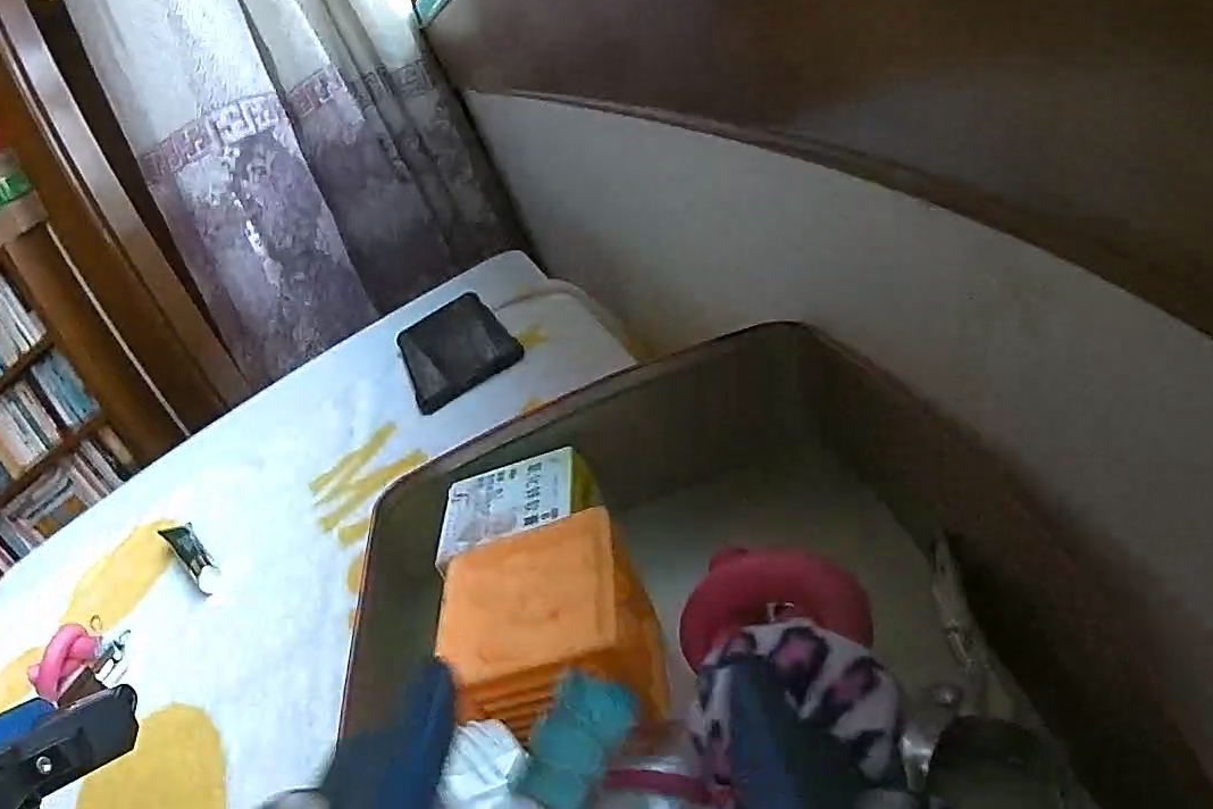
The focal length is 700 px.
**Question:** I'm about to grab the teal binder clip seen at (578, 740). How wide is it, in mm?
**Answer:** I'd estimate 19 millimeters.

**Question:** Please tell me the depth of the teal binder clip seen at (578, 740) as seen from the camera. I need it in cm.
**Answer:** About 14.7 centimeters from the camera.

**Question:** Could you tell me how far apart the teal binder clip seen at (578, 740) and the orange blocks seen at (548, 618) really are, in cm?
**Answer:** Around 4.2 centimeters.

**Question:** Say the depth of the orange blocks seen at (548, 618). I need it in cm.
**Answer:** 18.2 centimeters from the camera.

